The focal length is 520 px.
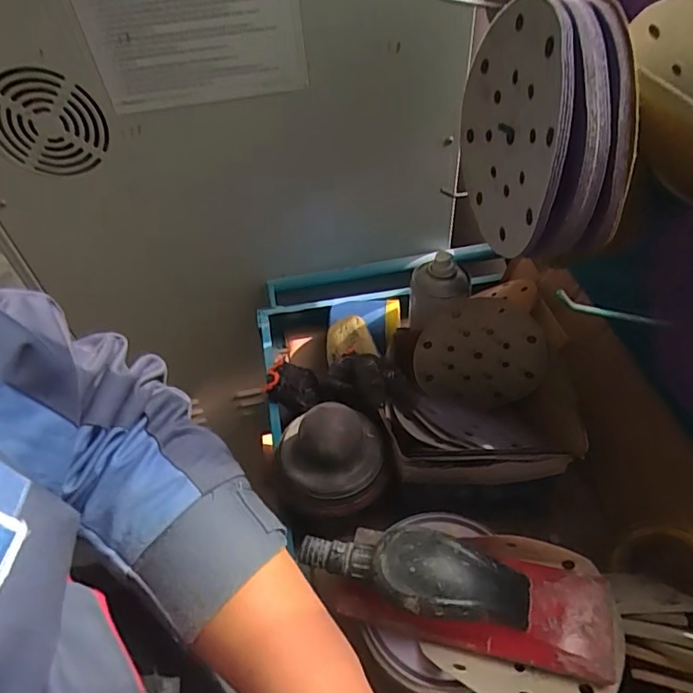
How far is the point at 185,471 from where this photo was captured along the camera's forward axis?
287mm

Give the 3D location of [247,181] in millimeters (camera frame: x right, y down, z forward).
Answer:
(-137, -228, 724)

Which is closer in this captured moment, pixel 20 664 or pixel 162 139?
pixel 20 664

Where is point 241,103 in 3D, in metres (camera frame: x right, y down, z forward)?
(-0.117, -0.271, 0.584)

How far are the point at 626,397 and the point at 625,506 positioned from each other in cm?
13.5

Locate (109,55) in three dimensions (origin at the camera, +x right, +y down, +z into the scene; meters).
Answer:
(-0.246, -0.303, 0.544)

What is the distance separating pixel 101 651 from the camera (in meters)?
0.233

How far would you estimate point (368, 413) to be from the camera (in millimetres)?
507

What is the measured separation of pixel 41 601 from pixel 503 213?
311 millimetres

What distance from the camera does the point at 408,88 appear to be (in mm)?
754

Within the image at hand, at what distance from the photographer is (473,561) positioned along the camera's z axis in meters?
0.371

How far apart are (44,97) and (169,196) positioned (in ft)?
0.686

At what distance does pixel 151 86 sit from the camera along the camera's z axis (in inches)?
22.03

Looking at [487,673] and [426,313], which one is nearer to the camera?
[487,673]

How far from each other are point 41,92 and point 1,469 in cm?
51.6

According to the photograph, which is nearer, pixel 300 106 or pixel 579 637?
pixel 579 637

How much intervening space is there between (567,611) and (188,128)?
0.611m

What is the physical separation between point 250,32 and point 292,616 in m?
0.525

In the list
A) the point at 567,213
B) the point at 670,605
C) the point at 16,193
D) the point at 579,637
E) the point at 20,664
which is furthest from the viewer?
the point at 16,193

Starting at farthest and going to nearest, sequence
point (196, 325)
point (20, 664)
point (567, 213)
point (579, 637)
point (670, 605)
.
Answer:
point (196, 325), point (670, 605), point (579, 637), point (567, 213), point (20, 664)

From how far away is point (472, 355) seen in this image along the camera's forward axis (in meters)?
0.569

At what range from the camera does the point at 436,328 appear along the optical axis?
0.550 meters

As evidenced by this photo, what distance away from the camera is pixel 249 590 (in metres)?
0.263
